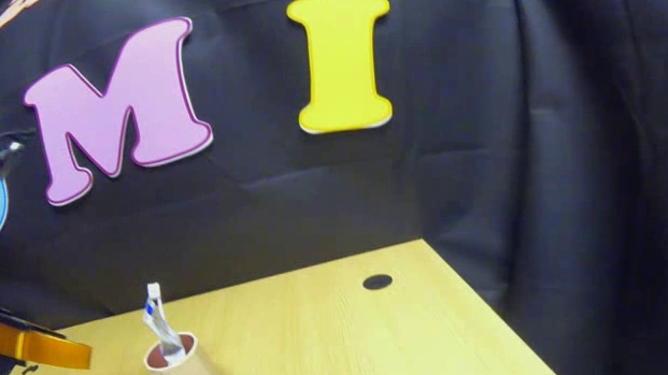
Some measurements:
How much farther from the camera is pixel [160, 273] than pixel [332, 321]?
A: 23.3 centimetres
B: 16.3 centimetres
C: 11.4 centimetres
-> B: 16.3 centimetres
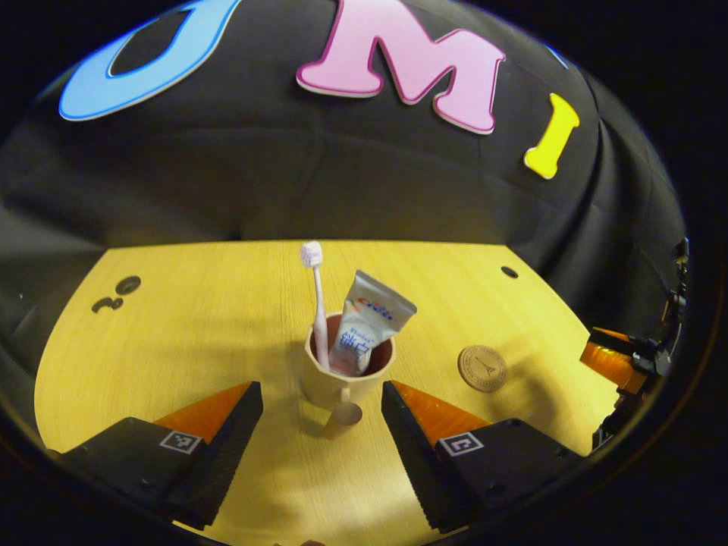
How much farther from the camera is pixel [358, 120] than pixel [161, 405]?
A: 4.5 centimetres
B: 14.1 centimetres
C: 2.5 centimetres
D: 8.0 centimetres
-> B: 14.1 centimetres
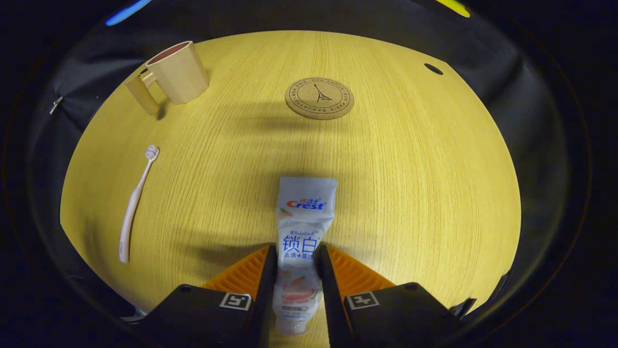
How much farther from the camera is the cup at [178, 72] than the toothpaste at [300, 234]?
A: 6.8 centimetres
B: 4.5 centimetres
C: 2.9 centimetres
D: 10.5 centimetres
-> B: 4.5 centimetres
